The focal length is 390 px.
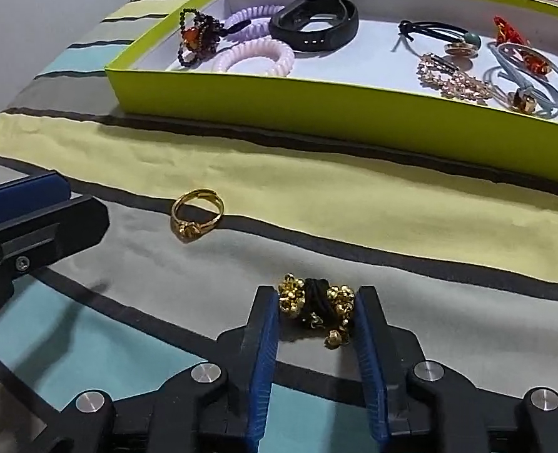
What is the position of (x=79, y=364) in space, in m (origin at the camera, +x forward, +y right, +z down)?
(0.127, -0.077, 0.054)

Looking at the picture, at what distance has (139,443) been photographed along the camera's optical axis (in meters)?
0.067

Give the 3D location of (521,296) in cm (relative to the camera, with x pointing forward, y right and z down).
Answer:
(11.4, 8.4, 2.6)

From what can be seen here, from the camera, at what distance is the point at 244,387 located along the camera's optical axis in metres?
0.078

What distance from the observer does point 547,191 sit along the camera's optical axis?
0.445 feet

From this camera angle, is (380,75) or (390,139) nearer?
(390,139)

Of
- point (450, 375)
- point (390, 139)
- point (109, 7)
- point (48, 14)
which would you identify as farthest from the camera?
point (109, 7)

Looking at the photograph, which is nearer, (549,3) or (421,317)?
(421,317)

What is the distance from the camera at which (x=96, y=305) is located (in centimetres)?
14.2

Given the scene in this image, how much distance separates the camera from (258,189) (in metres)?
0.163

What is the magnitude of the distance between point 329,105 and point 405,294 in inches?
3.33

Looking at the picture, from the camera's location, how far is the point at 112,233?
16.4cm

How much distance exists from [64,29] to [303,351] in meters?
1.540

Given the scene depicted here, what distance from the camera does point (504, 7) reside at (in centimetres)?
20.0

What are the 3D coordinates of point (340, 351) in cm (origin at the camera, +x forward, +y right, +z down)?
(11.8, 1.9, 4.0)

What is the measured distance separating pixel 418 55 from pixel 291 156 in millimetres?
112

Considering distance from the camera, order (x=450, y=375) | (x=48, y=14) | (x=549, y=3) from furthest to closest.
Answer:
1. (x=48, y=14)
2. (x=549, y=3)
3. (x=450, y=375)

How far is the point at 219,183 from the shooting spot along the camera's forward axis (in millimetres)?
169

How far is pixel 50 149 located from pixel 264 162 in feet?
0.499

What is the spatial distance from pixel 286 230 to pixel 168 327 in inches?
2.27

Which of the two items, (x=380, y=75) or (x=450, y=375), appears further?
(x=380, y=75)

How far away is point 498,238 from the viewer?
129 millimetres

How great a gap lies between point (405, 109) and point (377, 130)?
18 millimetres
